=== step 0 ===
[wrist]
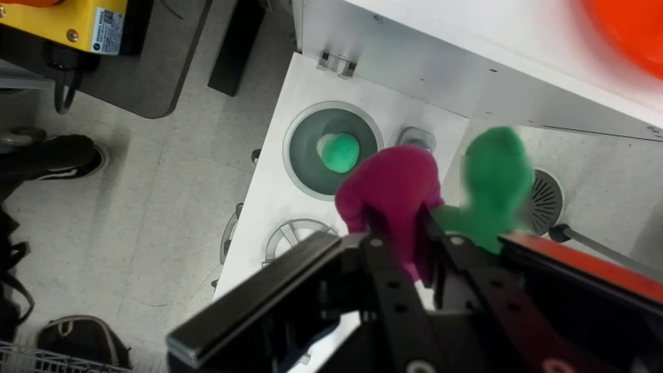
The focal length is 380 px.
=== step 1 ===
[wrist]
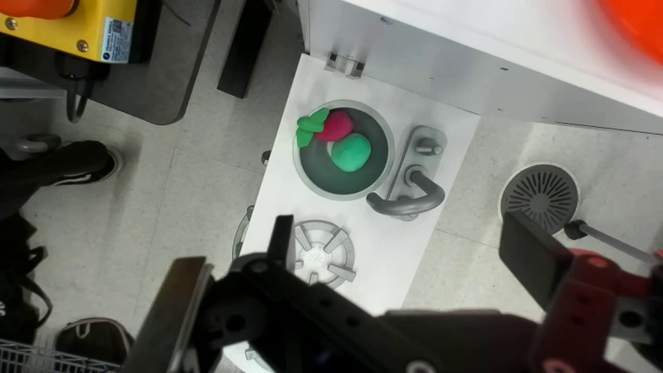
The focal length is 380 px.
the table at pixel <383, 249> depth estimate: 25.6 inches
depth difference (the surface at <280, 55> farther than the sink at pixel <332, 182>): 13.5 inches
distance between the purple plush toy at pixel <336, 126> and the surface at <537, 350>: 20.7 inches
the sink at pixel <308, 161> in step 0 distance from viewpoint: 24.4 inches
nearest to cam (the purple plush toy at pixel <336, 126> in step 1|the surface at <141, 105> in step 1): the surface at <141, 105> in step 1
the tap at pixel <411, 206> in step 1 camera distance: 18.3 inches
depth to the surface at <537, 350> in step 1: 2.9 inches
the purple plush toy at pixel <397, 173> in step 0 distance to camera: 6.4 inches
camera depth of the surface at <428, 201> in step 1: 18.5 inches
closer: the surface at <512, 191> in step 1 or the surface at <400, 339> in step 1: the surface at <400, 339> in step 1
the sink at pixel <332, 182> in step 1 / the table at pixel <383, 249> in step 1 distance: 5.8 inches
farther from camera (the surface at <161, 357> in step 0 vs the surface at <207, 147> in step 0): the surface at <161, 357> in step 0
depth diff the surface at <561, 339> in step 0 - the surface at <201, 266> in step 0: -40.5 inches
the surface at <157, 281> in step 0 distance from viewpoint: 43.9 inches
